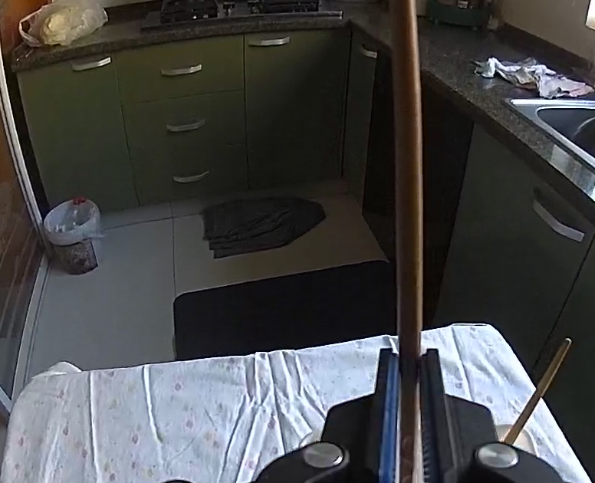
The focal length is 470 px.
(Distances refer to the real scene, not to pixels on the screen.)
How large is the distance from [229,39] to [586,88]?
46.50 inches

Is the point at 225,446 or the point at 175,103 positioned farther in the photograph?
the point at 175,103

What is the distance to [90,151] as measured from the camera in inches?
67.04

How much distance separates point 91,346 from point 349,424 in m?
1.554

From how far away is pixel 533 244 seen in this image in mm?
796

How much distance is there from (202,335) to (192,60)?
943 mm

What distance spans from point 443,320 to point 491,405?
2.721ft

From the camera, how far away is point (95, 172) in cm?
176.3

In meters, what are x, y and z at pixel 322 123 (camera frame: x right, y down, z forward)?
(0.090, -0.472, 1.863)

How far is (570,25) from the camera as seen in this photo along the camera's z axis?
1.213m

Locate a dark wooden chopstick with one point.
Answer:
[406, 144]

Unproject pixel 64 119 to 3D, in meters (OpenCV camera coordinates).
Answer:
(-0.901, -0.448, 1.592)

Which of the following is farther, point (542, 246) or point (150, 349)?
point (150, 349)

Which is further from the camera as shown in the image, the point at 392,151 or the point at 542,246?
the point at 392,151

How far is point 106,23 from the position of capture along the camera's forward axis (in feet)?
5.538

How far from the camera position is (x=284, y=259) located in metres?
1.760

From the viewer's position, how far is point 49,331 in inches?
58.82

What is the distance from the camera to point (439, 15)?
1599 mm
